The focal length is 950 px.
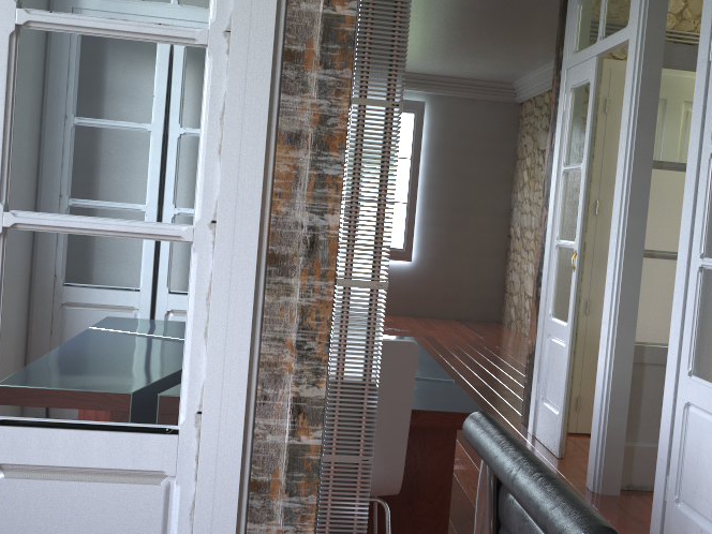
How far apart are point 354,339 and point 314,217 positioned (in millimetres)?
285

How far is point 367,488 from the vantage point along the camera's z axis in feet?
7.02

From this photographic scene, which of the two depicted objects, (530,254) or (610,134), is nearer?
(610,134)

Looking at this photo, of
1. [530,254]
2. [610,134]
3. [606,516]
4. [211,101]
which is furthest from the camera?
[530,254]

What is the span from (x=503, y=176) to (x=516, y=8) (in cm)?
444

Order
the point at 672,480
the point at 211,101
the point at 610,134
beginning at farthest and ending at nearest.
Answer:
the point at 610,134, the point at 672,480, the point at 211,101

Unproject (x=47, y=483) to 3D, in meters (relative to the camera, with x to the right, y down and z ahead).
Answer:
(-0.68, 0.48, 2.14)

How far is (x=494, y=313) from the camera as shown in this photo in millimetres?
12027

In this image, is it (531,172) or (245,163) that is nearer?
(245,163)

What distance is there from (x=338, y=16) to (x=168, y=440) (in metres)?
1.01

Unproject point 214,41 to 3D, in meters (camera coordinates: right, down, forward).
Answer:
(-0.31, -0.49, 2.10)

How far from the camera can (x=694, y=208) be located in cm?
360

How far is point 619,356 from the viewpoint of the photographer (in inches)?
175

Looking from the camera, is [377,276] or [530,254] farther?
[530,254]

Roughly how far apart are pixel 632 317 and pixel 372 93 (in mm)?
2705

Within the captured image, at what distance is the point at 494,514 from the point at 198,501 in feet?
3.90

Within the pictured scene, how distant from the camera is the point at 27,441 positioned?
6.96ft

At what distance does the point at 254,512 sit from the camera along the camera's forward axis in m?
2.14

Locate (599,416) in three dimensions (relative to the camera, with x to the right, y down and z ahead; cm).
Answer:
(117, 71, 447)

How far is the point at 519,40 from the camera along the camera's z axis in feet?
29.3

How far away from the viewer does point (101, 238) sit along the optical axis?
2120 mm

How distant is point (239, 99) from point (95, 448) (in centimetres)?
83

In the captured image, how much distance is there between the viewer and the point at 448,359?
8450 mm
